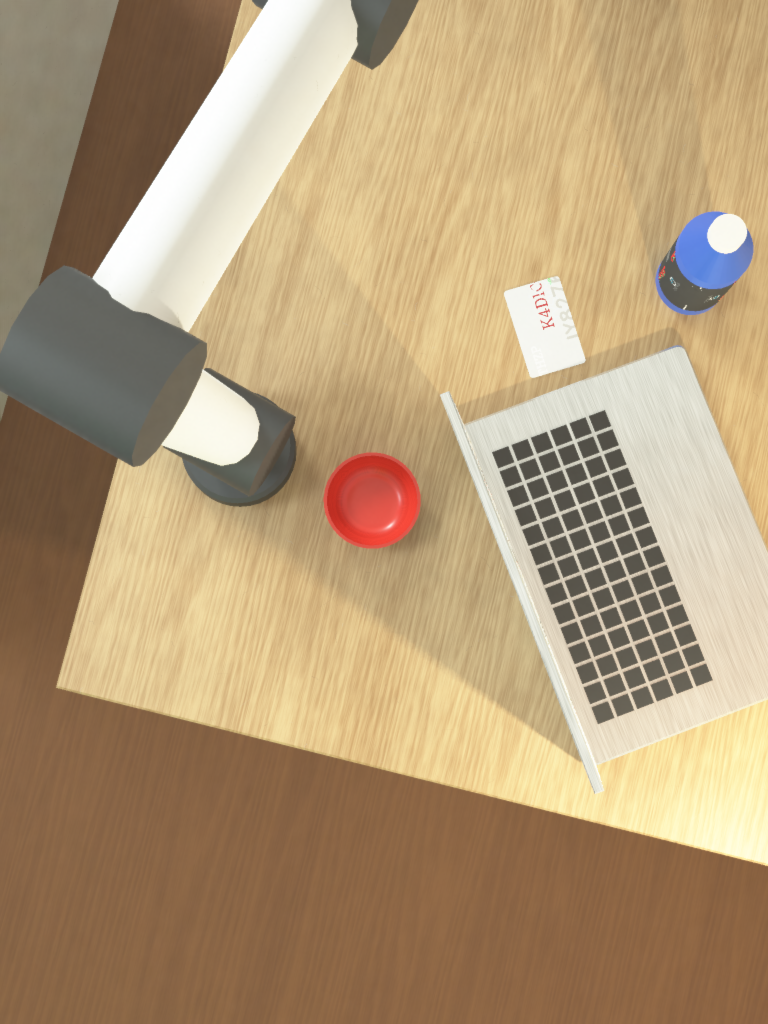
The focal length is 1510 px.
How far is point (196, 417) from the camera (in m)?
0.971
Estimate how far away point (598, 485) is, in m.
1.378
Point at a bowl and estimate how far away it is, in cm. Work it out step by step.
Location: (372, 500)
Opposite edges: (324, 500), (420, 500)
Size in the image = 420 - 324 = 96 px
Real size ≈ 8.7 cm
Depth = focal length * real size / size in the image = 1510 * 8.7 / 96 = 136.8 cm
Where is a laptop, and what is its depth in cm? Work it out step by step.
Location: (627, 551)
Opposite edges: (570, 385), (701, 724)
Size in the image = sqrt((701 - 570)^2 + (724 - 385)^2) = 363 px
Real size ≈ 32.9 cm
Depth = focal length * real size / size in the image = 1510 * 32.9 / 363 = 136.9 cm
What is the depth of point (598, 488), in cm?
137.8
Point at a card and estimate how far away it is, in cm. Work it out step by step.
Location: (544, 327)
Opposite edges: (531, 284), (558, 370)
Size in the image = sqrt((558 - 531)^2 + (370 - 284)^2) = 90 px
Real size ≈ 8.6 cm
Depth = focal length * real size / size in the image = 1510 * 8.6 / 90 = 144.3 cm
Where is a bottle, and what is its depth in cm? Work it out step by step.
Location: (704, 262)
Opposite edges: (676, 239), (732, 284)
Size in the image = sqrt((732 - 676)^2 + (284 - 239)^2) = 72 px
Real size ≈ 6.2 cm
Depth = focal length * real size / size in the image = 1510 * 6.2 / 72 = 130.0 cm
